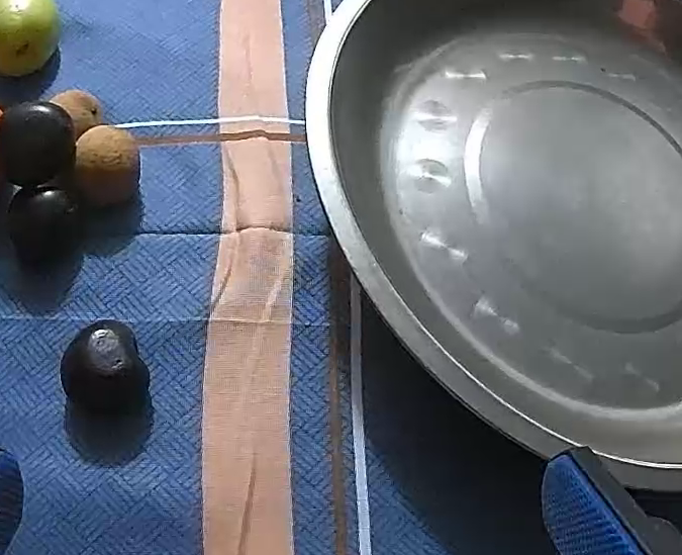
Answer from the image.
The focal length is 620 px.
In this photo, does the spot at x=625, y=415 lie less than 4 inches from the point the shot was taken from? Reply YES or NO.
NO.
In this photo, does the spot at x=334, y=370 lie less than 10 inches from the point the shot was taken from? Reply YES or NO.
YES.
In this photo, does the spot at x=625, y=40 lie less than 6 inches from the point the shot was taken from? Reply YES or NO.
NO.
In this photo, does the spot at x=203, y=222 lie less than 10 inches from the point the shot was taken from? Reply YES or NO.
YES.
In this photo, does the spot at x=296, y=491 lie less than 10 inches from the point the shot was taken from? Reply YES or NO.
YES.
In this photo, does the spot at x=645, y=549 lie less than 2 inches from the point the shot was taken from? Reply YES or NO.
NO.
